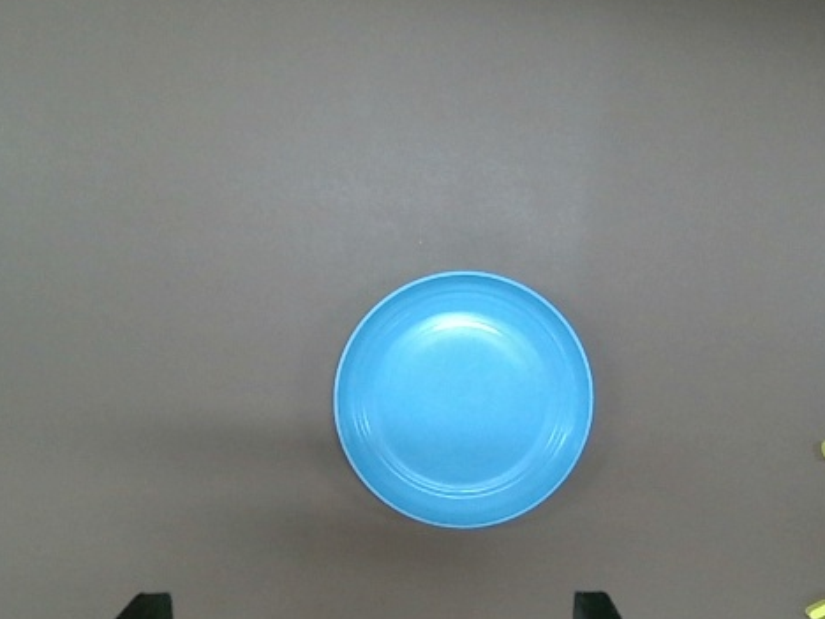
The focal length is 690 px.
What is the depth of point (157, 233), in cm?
53.0
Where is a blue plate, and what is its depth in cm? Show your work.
Pixel: (460, 383)
Endpoints: (334, 399), (593, 399)
Size in pixels = 593 - 334 = 259 px
Real size ~ 19.8 cm
Distance = focal length * real size / size in pixels = 690 * 19.8 / 259 = 52.7 cm
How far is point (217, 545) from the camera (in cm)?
54.9
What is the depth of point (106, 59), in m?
0.519
